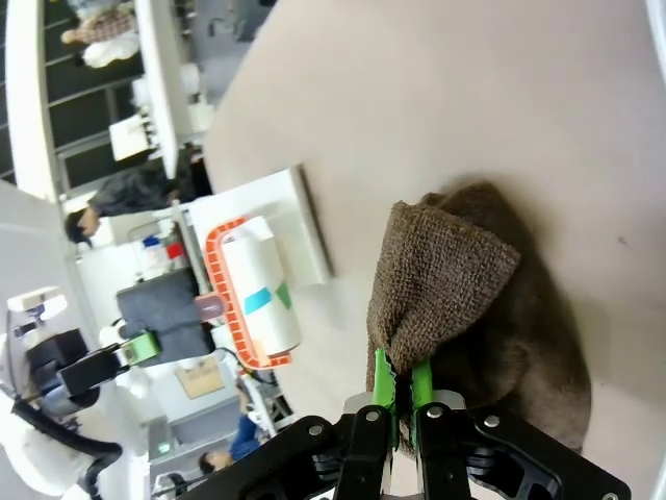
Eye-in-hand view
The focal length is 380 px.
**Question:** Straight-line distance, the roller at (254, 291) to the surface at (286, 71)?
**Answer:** 182 millimeters

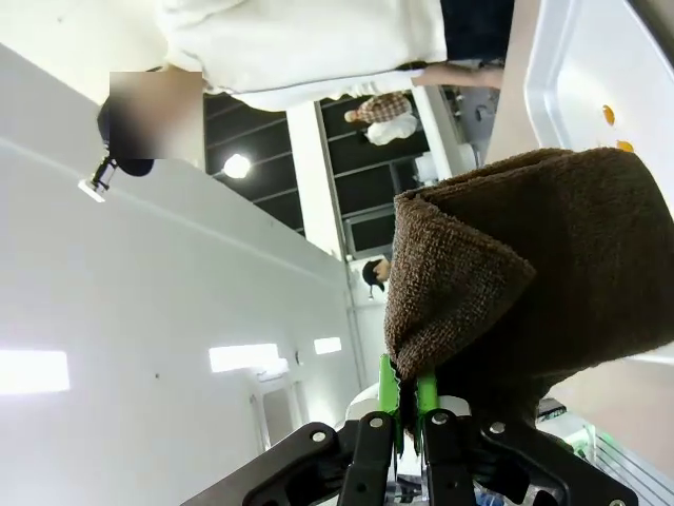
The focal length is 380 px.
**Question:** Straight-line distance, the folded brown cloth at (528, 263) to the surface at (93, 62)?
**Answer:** 5294 millimeters

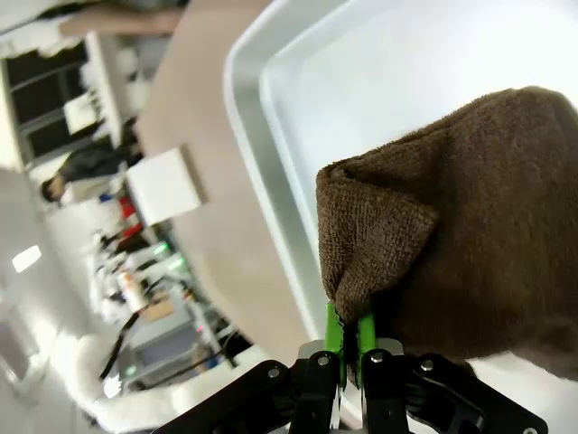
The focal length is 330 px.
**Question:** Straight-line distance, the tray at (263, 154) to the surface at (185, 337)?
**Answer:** 5477 millimeters

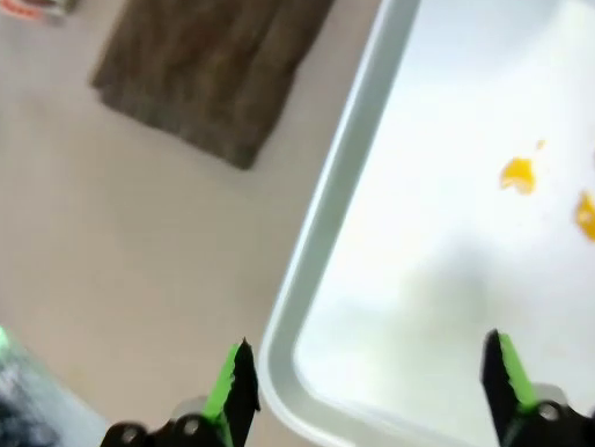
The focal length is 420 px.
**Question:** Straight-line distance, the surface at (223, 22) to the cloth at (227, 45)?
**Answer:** 19 millimeters

